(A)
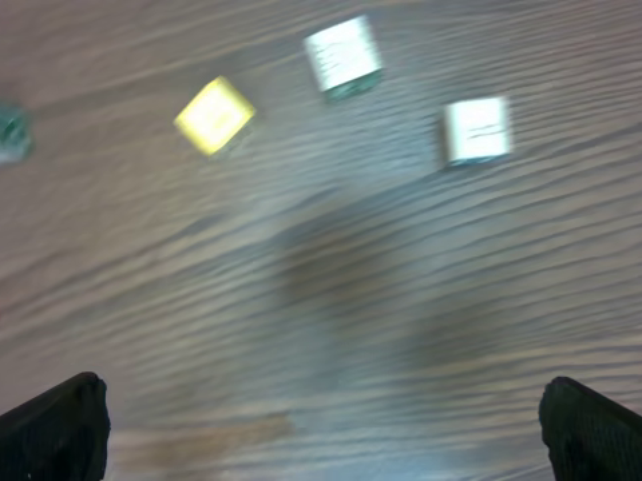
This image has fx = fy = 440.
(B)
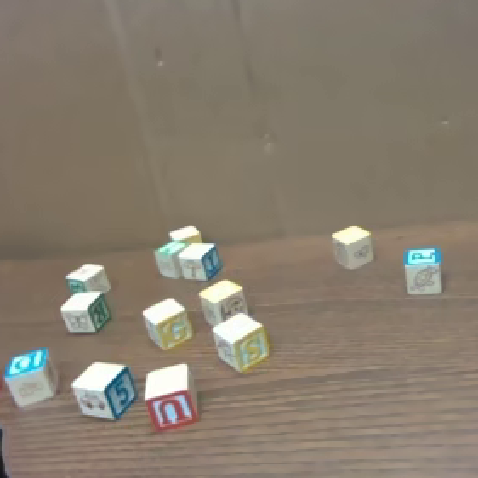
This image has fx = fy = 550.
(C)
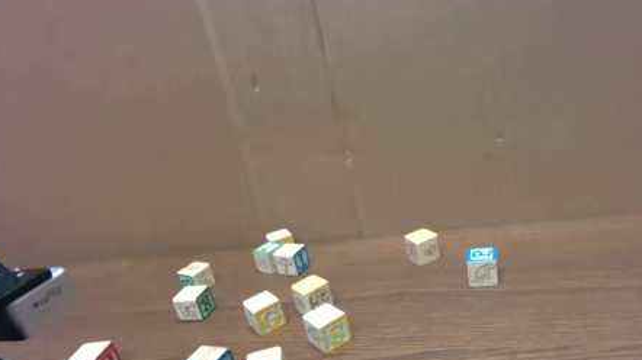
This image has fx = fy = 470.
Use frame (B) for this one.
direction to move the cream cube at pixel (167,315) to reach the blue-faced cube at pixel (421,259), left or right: right
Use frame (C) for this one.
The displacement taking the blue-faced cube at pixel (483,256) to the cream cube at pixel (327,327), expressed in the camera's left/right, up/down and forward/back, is 6 inches to the left, 2 inches down and 2 inches back.
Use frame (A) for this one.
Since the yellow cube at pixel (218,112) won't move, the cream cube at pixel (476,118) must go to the left in the image to meet it.
